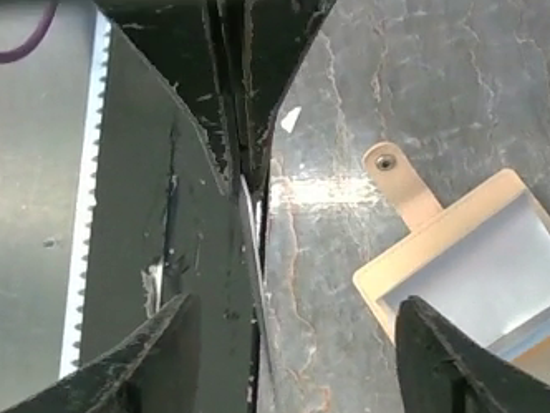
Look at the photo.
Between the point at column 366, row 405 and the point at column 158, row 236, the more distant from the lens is the point at column 158, row 236.
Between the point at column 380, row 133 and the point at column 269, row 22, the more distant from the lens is the point at column 380, row 133.
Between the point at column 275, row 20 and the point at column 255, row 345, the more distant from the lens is the point at column 255, row 345.
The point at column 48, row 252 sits 427 mm from the camera.
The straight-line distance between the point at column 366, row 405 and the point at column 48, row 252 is 226 mm.
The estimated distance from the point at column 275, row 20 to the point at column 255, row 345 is 279 mm.
